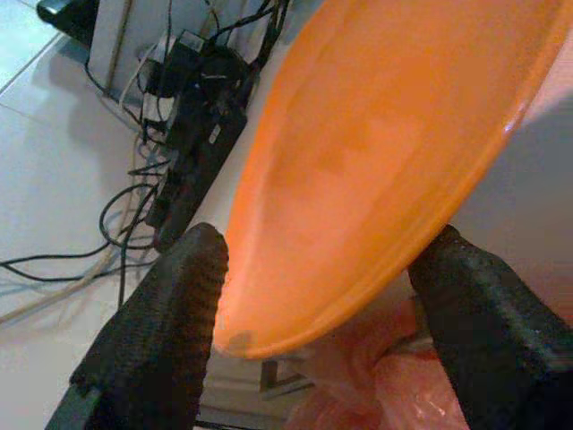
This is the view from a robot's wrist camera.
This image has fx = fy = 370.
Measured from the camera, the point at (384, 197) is 0.131m away.
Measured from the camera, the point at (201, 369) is 0.078m away.
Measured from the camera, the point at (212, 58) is 0.470m away.
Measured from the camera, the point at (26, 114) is 0.643m away.
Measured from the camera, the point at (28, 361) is 0.469m away.
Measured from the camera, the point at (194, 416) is 0.074m away.
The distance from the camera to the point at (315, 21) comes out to 0.257m.
